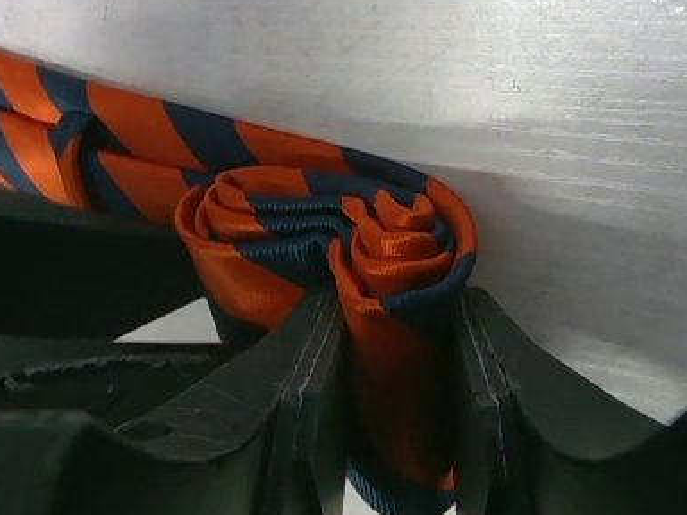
Distance from camera to the spot at 258,358: does it exceed 2 in? -> yes
What's the camera depth reading for the spot at 33,145 (inches)? -> Estimated at 8.6 in.
Depth to the spot at 383,467, please. Answer in inches. -> About 5.3 in.
How far is the spot at 203,258 from the spot at 383,467 (inches)? -> ~2.2 in
What's the camera depth reading for the spot at 244,9 (inches)? -> Looks like 6.7 in.
how far the spot at 244,9 from the spot at 285,220
Answer in inches. -> About 2.3 in.
How long would a straight line from the spot at 33,145 to the spot at 258,358 be (inches)? -> Straight line: 5.9 in.
Give me the depth of the spot at 203,258. Answer in inches. -> I'd estimate 6.0 in.
